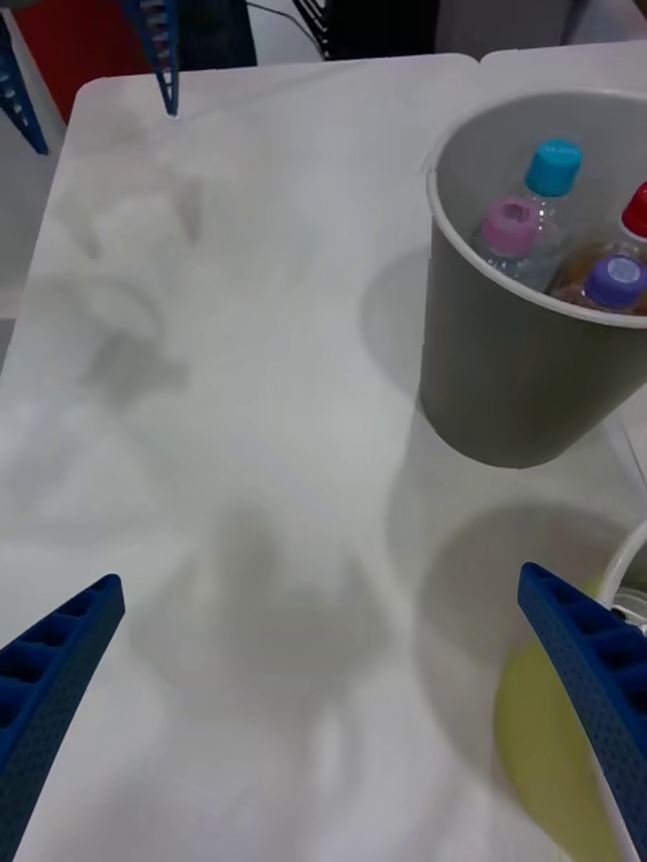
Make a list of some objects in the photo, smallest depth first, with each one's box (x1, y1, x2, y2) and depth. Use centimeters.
bottle with purple cap: [553, 255, 647, 314]; 29.5 cm
bottle with pink cap: [472, 197, 539, 283]; 31.3 cm
gray bucket: [421, 90, 647, 467]; 33.9 cm
bottle with blue cap: [520, 139, 582, 292]; 34.1 cm

